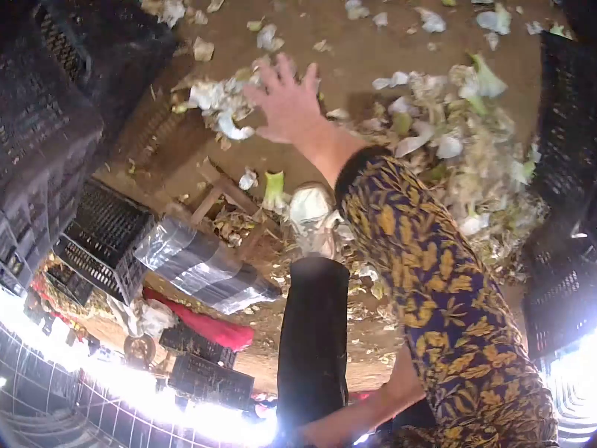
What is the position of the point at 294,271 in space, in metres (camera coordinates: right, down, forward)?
(-0.008, 0.100, 0.475)

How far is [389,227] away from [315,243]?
1.132 ft

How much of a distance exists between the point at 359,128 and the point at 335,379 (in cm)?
43.3

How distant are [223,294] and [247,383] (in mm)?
953

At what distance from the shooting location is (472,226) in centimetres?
37.3

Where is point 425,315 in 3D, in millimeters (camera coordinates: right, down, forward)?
(84, 59, 126)

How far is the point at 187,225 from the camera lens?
1.174 feet

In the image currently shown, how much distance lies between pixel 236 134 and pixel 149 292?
1.02m

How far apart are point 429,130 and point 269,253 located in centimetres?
53.8

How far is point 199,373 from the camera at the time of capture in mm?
933

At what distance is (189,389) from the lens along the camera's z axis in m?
0.88

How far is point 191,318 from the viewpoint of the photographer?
1.13 m

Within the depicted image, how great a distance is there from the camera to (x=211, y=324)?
3.735 ft

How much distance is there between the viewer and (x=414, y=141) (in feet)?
1.12

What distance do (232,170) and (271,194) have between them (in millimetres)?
108

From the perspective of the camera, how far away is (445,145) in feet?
1.09

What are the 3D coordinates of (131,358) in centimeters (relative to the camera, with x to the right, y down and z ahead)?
(-176.3, 136.6, 162.1)

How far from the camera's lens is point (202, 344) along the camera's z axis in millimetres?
1079
